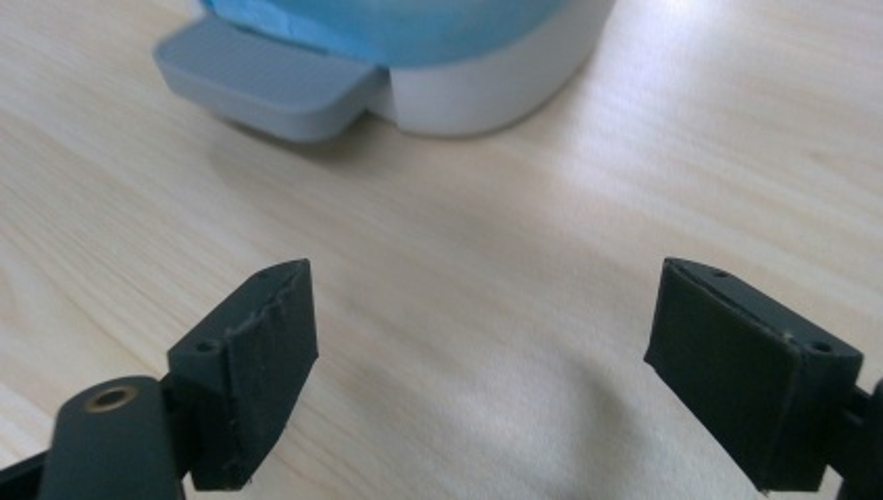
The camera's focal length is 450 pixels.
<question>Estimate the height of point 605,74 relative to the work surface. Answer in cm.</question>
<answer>0.0</answer>
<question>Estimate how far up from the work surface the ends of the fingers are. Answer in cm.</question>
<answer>2.0</answer>
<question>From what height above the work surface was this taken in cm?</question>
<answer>11.9</answer>
